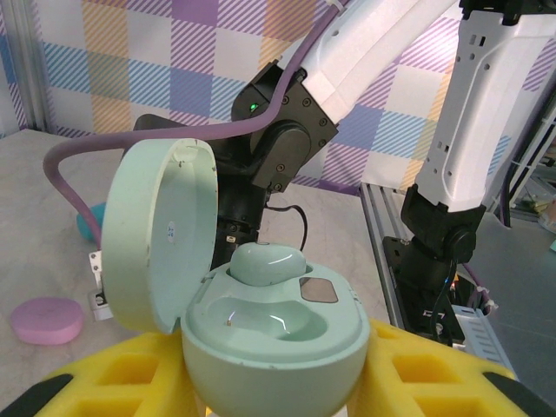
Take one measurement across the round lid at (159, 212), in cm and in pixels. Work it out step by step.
Real size ~ 3.5 cm
Endpoints: (150, 330), (166, 140)
Apparent size = sqrt((166 - 150)**2 + (330 - 140)**2) = 191 px
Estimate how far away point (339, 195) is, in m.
0.688
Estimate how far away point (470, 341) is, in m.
0.413
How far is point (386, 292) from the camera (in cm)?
46.6
